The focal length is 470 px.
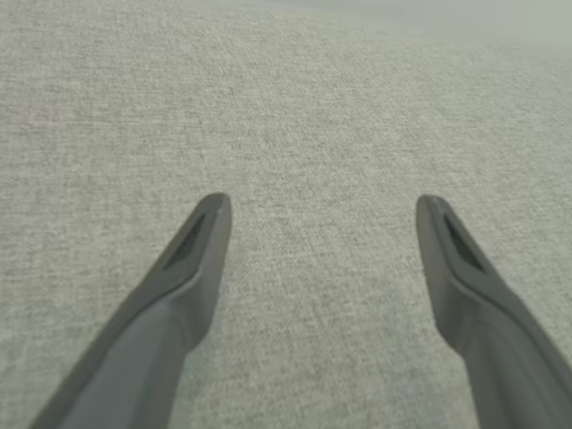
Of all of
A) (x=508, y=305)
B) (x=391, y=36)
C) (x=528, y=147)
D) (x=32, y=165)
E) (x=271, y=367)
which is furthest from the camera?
(x=391, y=36)

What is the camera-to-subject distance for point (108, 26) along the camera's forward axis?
194 millimetres

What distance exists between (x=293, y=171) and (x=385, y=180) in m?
0.034

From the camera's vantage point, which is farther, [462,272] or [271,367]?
[271,367]

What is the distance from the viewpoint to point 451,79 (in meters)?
0.241

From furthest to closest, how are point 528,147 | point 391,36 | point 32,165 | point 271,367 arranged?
point 391,36, point 528,147, point 32,165, point 271,367

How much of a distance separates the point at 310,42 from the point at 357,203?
12.1 centimetres

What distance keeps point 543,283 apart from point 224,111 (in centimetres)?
12.2

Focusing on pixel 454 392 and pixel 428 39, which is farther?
pixel 428 39

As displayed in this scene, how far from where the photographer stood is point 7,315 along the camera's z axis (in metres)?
0.097

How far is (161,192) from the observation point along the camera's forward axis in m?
0.131

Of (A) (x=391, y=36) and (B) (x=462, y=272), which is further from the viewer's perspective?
(A) (x=391, y=36)

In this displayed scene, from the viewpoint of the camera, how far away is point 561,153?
0.210 m

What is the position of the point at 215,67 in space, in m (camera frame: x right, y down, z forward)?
(-0.029, -0.061, 0.188)

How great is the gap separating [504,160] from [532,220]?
0.036m

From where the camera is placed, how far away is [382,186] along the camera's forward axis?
0.515 ft

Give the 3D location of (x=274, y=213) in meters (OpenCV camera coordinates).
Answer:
(-0.003, -0.001, 0.136)

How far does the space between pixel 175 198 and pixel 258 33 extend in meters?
0.131

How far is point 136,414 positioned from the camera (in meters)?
0.067

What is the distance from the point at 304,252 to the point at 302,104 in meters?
0.077

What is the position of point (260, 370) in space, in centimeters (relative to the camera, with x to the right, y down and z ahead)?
(-0.5, 3.4, 10.2)

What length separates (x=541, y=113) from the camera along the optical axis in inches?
9.35

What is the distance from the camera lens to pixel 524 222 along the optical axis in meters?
0.164
